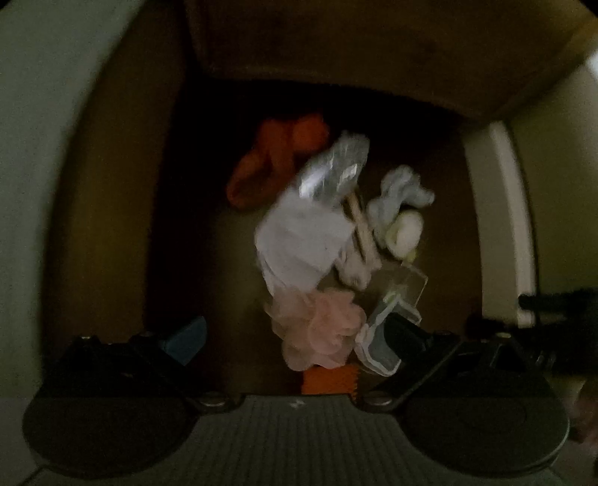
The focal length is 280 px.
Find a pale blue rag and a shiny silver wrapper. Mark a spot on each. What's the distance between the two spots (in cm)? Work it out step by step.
Pale blue rag: pixel (400, 194), depth ≈ 36.5 cm
Shiny silver wrapper: pixel (333, 168), depth ≈ 33.7 cm
Difference in the image plane ≈ 10.3 cm
Depth difference = 36.5 − 33.7 = 2.8 cm
Total distance = √(difference in the image plane² + depth difference²) = √(10.3² + 2.8²) = 10.7 cm
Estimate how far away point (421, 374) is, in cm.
6.7
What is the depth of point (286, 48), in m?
0.286
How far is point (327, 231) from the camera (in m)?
0.332
